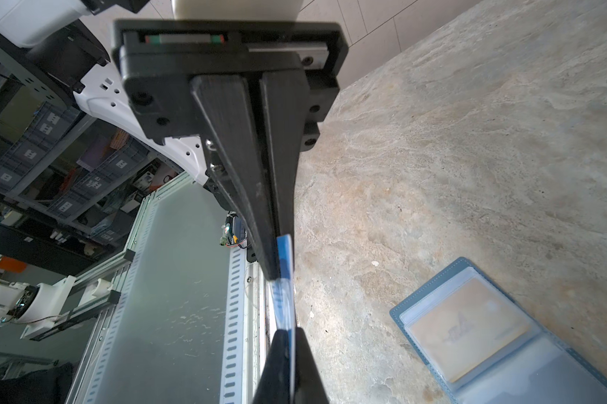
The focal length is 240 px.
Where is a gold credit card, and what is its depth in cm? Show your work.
Location: (475, 321)
Edge pixels: (428, 357), (506, 299)
Apparent span = √((506 − 428)² + (357 − 299)²) = 97 px
Actual span ≈ 9.1 cm
Depth = focal length × actual span ÷ apparent span = 240 × 9.1 ÷ 97 = 22.5 cm
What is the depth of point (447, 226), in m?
0.308
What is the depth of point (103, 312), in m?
0.641
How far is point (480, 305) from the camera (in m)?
0.242
